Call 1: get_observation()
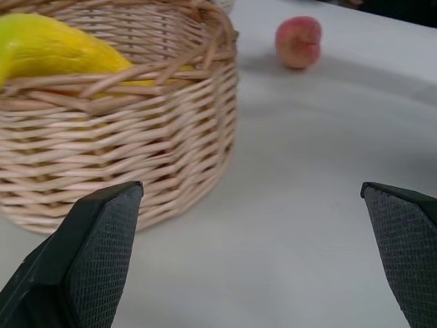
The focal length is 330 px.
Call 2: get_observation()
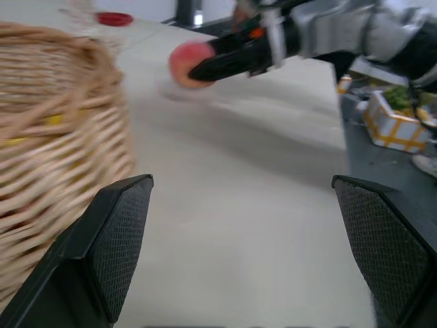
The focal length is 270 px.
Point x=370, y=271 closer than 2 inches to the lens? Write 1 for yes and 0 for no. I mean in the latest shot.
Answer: 0
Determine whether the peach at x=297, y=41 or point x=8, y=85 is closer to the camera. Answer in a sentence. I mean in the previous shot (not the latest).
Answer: Point x=8, y=85 is the nearer one.
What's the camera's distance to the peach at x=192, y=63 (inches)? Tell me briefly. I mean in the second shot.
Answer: Depth: 12.8 inches.
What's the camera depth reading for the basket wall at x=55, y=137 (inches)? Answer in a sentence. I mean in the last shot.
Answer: It's roughly 4.8 inches from the lens.
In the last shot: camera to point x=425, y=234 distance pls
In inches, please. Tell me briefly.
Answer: Depth: 2.4 inches.
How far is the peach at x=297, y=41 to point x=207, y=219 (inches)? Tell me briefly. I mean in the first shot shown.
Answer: Approximately 10.3 inches.
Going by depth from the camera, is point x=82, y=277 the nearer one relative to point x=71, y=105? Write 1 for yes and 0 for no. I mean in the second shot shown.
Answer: 1
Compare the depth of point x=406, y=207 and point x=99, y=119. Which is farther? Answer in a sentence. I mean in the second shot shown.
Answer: Point x=99, y=119 sits farther back.
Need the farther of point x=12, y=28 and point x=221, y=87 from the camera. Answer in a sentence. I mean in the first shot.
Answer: That's point x=221, y=87.
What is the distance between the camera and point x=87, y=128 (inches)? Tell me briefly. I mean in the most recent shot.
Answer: Looks like 5.4 inches.
